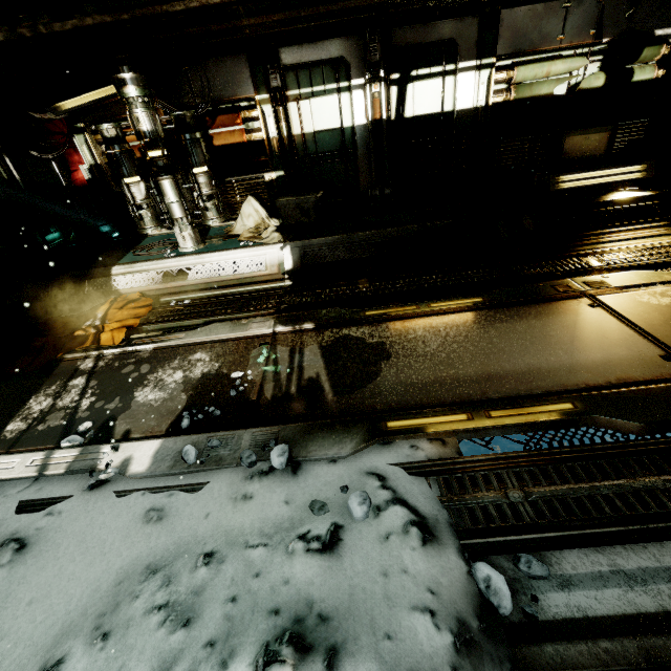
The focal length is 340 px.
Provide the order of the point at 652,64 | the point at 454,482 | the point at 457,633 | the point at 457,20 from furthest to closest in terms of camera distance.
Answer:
the point at 652,64 > the point at 457,20 > the point at 454,482 > the point at 457,633

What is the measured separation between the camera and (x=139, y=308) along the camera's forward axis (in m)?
4.76

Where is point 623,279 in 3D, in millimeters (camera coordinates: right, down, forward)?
(3317, -647, 3867)

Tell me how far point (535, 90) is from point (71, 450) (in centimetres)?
824

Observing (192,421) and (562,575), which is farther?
(192,421)

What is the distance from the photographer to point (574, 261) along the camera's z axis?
4516 millimetres

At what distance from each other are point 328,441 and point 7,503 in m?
2.32

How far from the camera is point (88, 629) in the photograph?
5.17 feet

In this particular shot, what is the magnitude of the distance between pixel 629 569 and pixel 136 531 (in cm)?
271

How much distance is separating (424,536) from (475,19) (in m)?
7.25

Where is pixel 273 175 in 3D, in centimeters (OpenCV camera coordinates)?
(-120, -309, 648)

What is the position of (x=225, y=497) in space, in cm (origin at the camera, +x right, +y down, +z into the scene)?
(-72, 106, 219)

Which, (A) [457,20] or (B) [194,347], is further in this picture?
(A) [457,20]

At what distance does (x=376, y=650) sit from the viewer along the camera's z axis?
1.29m

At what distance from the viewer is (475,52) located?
5.54m

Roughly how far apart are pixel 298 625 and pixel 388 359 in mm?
2232

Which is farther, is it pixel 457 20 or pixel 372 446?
pixel 457 20

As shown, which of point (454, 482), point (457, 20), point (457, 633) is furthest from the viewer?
point (457, 20)

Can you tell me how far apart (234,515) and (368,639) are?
1.05 metres

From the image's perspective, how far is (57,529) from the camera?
2.16 m

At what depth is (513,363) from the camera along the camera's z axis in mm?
2990

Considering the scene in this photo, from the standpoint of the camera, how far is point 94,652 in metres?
1.42

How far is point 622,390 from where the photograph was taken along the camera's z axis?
2.52 metres
